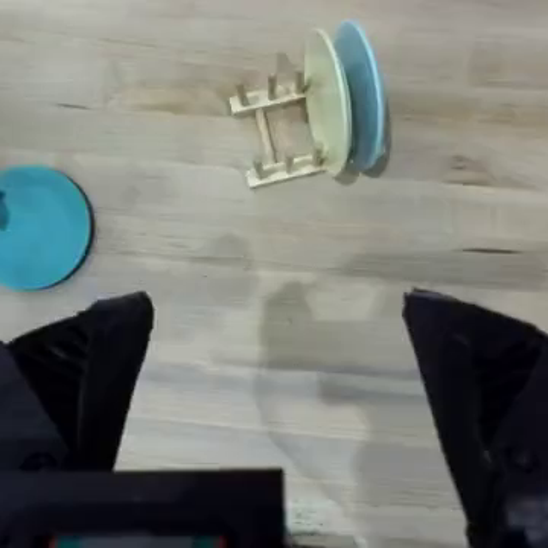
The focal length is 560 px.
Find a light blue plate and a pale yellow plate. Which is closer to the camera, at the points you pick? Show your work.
Light blue plate: at (29, 253), depth: about 51.2 cm
Pale yellow plate: at (326, 93), depth: about 43.9 cm
Depths: 43.9 < 51.2
Answer: pale yellow plate
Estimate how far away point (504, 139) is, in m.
0.503
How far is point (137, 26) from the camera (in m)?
0.521
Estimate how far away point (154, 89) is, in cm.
51.8
